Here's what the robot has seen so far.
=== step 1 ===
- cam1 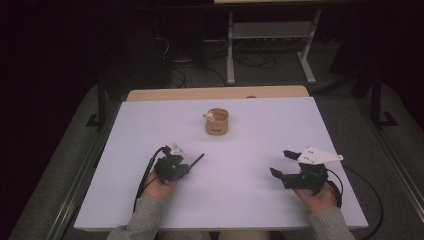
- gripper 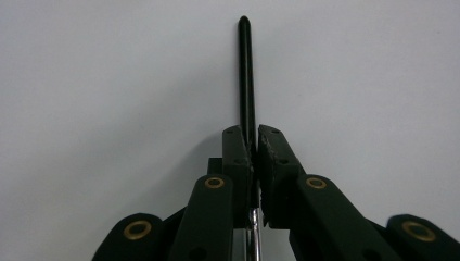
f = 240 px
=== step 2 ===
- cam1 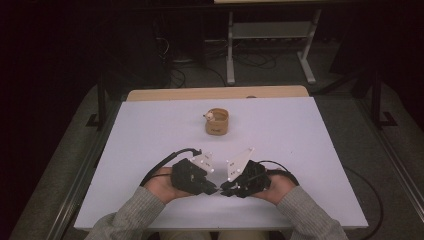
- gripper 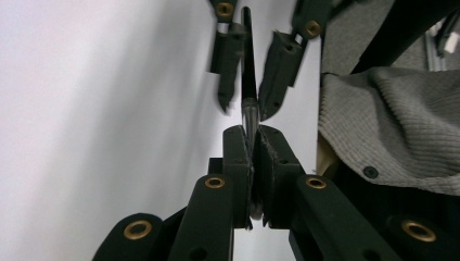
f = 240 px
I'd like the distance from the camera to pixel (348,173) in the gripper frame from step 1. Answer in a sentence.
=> The estimated depth of pixel (348,173) in the gripper frame from step 1 from the camera is 4.4 in.
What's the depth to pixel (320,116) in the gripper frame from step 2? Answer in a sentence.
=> Seen from the camera, pixel (320,116) in the gripper frame from step 2 lies at a depth of 11.8 in.
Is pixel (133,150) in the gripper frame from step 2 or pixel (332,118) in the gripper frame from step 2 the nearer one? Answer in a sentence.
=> Of the two, pixel (133,150) in the gripper frame from step 2 and pixel (332,118) in the gripper frame from step 2, the one nearest the camera is pixel (133,150) in the gripper frame from step 2.
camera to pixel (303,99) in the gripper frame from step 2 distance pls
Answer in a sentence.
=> Pixel (303,99) in the gripper frame from step 2 sits 8.3 in from the camera.
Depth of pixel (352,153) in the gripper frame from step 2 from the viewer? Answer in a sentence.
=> The camera depth at pixel (352,153) in the gripper frame from step 2 is 11.2 in.
